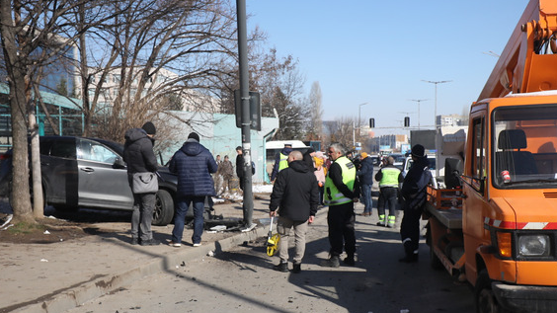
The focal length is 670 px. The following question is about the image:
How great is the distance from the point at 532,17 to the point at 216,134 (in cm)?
3313

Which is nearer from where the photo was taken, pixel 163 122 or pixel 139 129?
pixel 139 129

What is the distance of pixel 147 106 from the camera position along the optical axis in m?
21.1

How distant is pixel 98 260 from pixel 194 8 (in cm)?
643

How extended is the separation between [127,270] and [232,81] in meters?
12.6

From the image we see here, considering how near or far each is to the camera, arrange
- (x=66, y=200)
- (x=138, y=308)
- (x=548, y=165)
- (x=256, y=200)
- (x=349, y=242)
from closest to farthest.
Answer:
(x=548, y=165)
(x=138, y=308)
(x=349, y=242)
(x=66, y=200)
(x=256, y=200)

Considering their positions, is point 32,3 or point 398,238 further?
point 398,238

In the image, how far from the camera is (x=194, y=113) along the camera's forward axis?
84.8 feet

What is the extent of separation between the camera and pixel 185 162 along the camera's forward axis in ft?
36.9

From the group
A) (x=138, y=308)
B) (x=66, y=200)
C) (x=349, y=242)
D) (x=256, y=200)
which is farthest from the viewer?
(x=256, y=200)

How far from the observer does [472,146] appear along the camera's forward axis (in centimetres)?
689

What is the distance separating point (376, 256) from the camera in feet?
37.2

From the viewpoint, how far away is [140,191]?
442 inches

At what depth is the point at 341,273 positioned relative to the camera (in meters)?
9.72

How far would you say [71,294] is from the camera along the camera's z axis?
24.8 ft

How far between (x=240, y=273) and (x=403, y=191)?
9.43 ft

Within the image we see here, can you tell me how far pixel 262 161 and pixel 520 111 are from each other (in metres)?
31.6

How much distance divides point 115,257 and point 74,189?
13.8ft

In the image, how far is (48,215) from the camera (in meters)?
14.6

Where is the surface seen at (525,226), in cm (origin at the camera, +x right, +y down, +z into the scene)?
(192, 54, 503)

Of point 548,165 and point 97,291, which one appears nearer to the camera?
point 548,165

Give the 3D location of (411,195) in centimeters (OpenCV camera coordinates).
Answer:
(210, 62, 1039)

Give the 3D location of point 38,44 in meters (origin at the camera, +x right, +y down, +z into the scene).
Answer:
(-3.95, -1.83, 11.39)
